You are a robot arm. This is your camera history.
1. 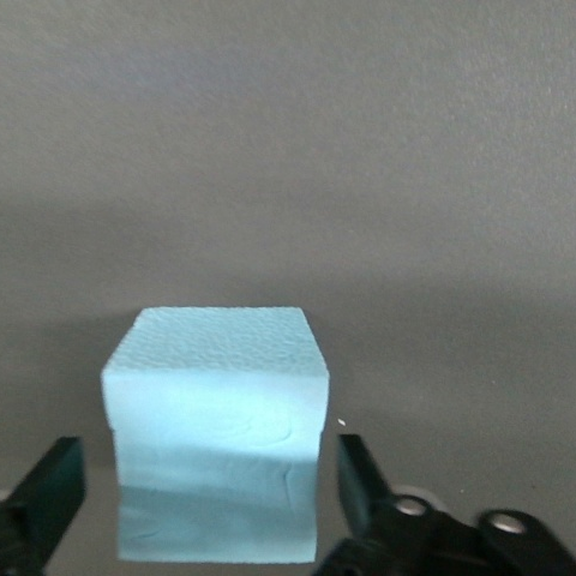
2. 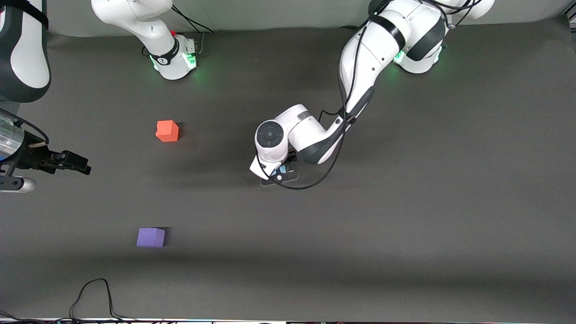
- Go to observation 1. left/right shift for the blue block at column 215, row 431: 0.003 m right
